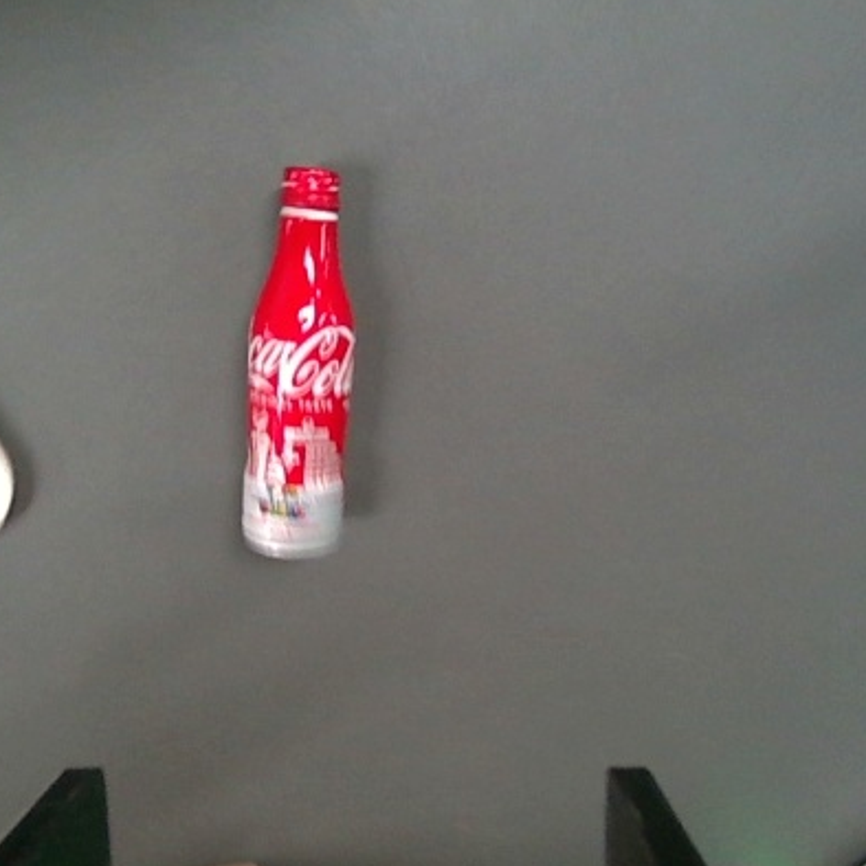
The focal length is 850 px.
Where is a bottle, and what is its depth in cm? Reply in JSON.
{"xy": [300, 328], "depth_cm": 38.7}
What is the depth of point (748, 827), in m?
0.578
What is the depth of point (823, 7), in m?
0.420
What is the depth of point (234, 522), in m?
0.465
